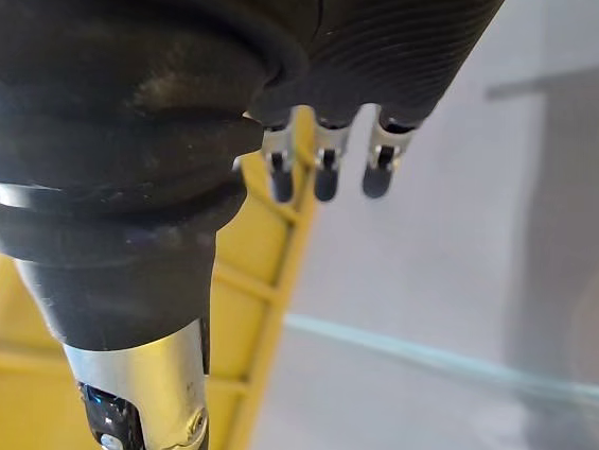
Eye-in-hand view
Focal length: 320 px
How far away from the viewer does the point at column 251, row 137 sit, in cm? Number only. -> 7.3
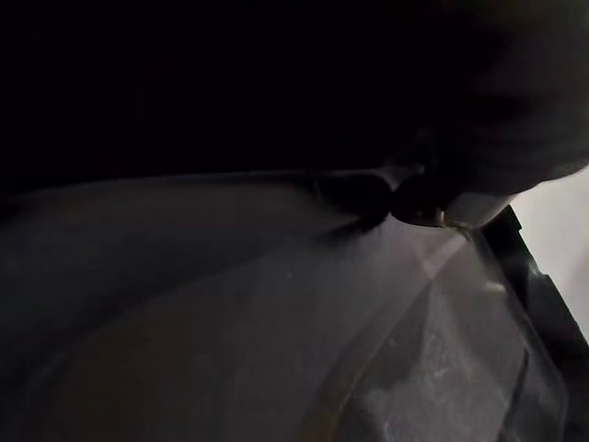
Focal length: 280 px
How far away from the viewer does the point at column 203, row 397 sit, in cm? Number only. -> 6.3
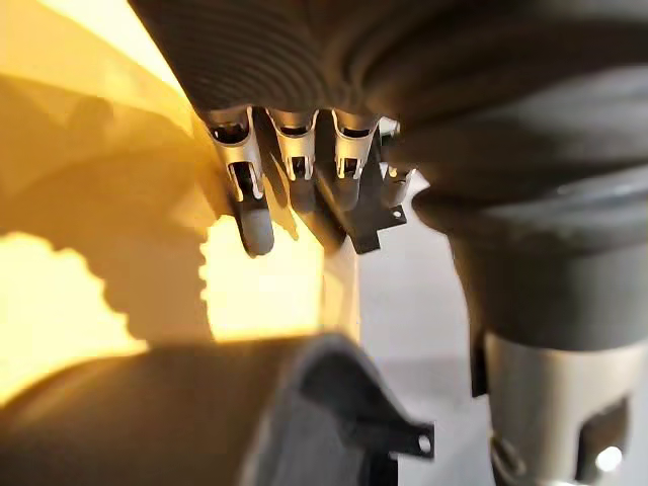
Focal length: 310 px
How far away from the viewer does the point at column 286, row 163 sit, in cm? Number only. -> 14.2
